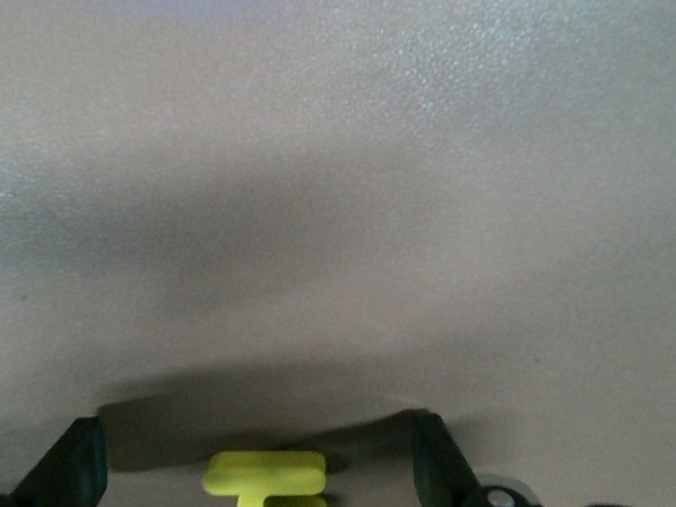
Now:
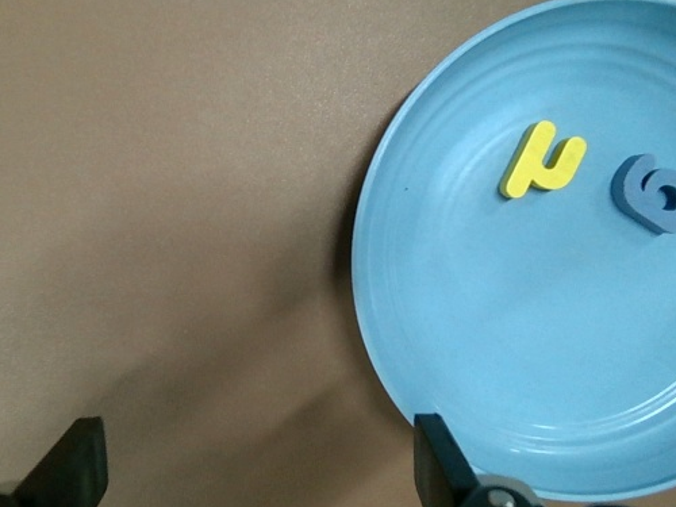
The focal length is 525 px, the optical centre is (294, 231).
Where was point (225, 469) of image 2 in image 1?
out of view
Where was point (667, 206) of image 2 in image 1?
out of view
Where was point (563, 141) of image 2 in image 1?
out of view
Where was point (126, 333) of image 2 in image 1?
out of view
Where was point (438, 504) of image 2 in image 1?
on the gripper
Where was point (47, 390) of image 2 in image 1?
out of view
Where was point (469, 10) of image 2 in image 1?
out of view
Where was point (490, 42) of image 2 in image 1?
out of view
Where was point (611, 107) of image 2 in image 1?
out of view
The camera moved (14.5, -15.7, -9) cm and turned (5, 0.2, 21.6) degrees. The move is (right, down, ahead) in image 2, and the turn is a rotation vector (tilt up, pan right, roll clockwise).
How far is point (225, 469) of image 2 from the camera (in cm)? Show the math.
In image 1: out of view, so can't triangulate
Depth ≈ 22.5 cm
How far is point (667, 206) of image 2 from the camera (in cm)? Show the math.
In image 1: out of view, so can't triangulate
Depth ≈ 21.6 cm
